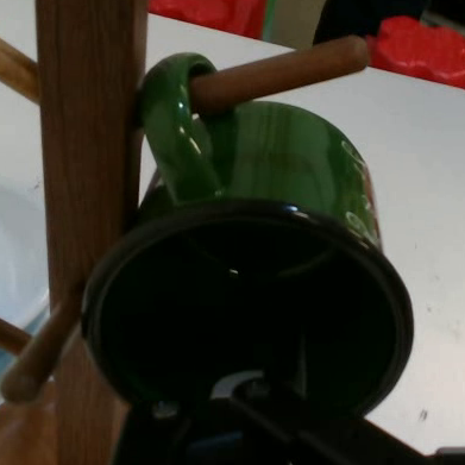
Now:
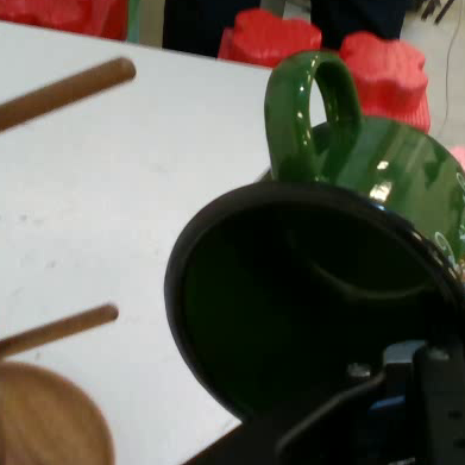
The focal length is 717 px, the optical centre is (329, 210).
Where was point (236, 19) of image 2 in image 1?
[381, 25]
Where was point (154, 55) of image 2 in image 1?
hidden
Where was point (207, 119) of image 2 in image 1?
[355, 129]
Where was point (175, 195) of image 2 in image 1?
hidden
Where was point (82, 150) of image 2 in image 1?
hidden
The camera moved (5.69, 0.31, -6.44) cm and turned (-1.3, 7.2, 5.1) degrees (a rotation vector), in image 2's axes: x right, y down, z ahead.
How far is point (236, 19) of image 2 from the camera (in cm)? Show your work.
In image 1: (381, 25)
Lens distortion: small
Corrected for the turn = (381, 25) rotated by (1.3, -7.2, -5.1) degrees = (273, 8)
Shift in x = 273 - 236 = 37 px
Pixels from centre = 273 - 329 = -56 px
Depth = (focal length × move right - pixels from centre × move ahead) / shift = (717 × 5.69 - (-56) × (-6.44)) / 37 = (4079.73 - 360.64) / 37 = 3719.09 / 37 = 100.5 cm
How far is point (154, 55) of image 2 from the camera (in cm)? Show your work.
In image 1: hidden, so can't triangulate
Depth by eye ≈ 78.8 cm
